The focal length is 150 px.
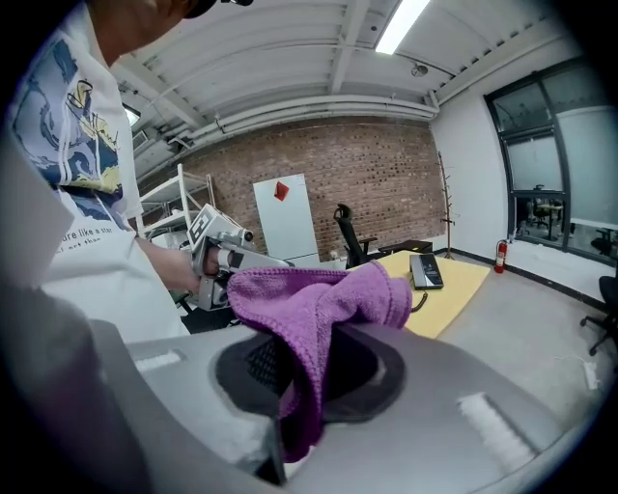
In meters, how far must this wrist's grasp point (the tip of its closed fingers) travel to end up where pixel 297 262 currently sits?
1.420

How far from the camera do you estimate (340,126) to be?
1.788 metres

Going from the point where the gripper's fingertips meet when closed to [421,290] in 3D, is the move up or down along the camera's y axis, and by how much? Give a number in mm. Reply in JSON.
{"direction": "down", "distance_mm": 128}

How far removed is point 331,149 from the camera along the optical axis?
72.87 inches

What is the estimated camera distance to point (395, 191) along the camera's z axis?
6.631 feet

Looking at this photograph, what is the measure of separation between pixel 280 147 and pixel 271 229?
1.269 m

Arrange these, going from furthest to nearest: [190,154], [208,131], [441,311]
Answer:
[190,154]
[208,131]
[441,311]

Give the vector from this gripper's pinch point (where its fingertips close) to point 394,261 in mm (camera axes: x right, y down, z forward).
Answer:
(508, 57, 717)

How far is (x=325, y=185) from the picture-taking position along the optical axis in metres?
1.953

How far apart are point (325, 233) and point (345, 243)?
0.334m

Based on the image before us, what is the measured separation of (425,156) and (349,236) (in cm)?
220.2

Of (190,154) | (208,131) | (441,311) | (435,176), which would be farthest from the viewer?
(435,176)

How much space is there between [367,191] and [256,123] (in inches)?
71.36

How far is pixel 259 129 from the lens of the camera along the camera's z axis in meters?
1.723

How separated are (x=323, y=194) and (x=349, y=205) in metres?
0.405

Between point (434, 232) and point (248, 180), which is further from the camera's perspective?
point (434, 232)

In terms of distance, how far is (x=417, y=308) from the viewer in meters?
0.400

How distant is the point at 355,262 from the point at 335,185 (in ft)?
3.766

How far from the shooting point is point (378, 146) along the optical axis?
1870mm

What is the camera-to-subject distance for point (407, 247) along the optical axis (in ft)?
5.382

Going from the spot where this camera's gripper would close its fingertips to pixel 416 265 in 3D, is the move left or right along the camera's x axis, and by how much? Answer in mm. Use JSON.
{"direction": "right", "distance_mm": 454}

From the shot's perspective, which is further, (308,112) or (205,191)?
(205,191)

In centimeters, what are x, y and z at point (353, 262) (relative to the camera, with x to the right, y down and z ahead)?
(42.2, 19.3, 145.2)

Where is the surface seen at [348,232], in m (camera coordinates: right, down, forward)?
(0.324, -0.109, 1.304)

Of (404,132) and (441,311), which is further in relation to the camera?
(404,132)

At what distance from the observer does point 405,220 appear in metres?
2.116

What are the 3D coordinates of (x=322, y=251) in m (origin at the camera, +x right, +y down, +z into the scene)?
(0.140, 0.108, 2.143)
